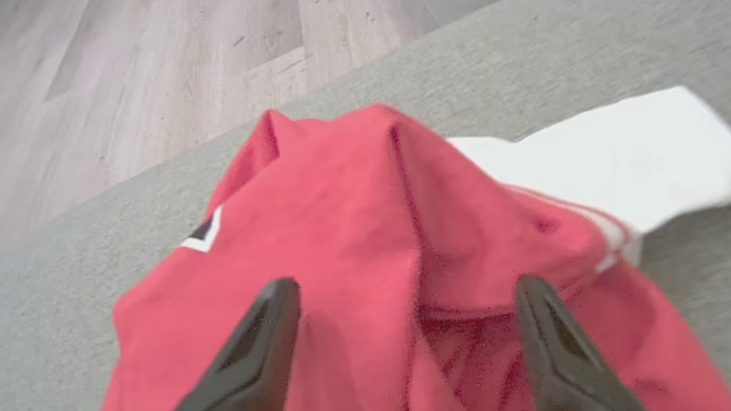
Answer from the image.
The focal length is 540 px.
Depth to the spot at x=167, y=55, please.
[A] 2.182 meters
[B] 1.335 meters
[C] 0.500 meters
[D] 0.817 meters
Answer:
[B] 1.335 meters
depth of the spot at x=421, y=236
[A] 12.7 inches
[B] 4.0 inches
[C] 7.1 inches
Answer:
[B] 4.0 inches
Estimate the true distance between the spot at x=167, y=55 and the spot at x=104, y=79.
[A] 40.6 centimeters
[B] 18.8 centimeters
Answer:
[B] 18.8 centimeters
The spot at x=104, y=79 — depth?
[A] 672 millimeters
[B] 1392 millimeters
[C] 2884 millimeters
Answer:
[B] 1392 millimeters
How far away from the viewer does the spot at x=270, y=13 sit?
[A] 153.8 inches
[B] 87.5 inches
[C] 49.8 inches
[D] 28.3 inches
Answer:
[C] 49.8 inches
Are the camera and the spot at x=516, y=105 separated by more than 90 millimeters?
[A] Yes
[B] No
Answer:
[A] Yes
